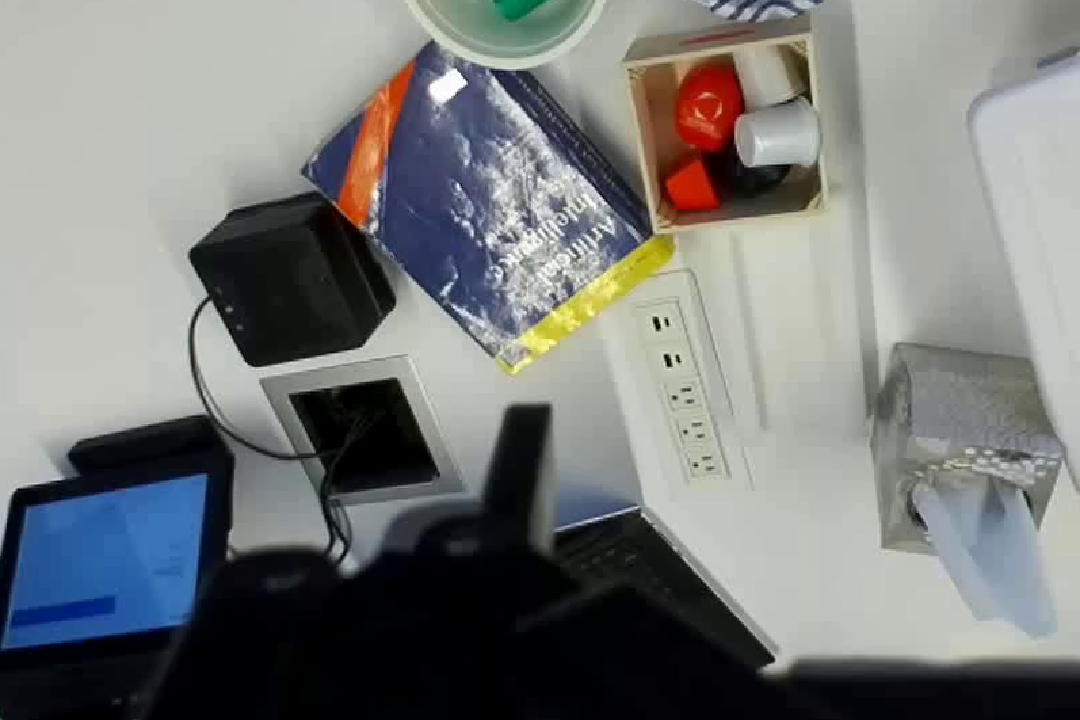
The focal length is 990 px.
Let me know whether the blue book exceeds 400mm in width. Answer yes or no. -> no
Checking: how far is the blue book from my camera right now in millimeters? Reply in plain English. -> Judging by eye, the blue book is 780mm from the camera.
